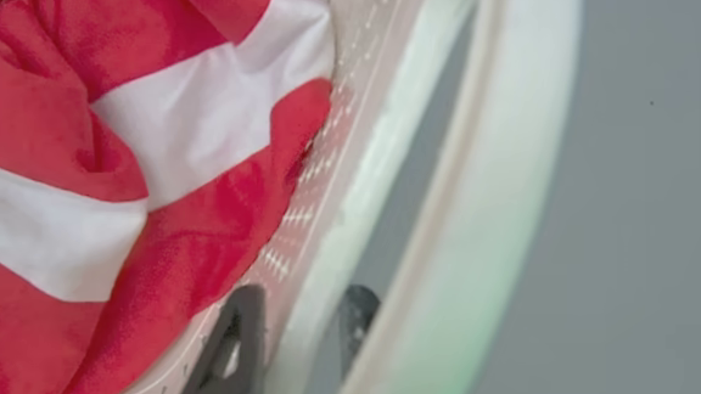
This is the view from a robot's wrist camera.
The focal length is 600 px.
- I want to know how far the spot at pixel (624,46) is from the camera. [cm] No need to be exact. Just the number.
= 47
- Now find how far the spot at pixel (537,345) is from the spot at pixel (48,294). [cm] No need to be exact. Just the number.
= 36
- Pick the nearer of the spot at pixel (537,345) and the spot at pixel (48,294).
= spot at pixel (48,294)
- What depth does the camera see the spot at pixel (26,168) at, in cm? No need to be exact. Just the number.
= 17
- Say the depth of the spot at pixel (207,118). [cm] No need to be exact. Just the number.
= 21
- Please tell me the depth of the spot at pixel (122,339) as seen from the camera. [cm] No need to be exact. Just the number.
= 19
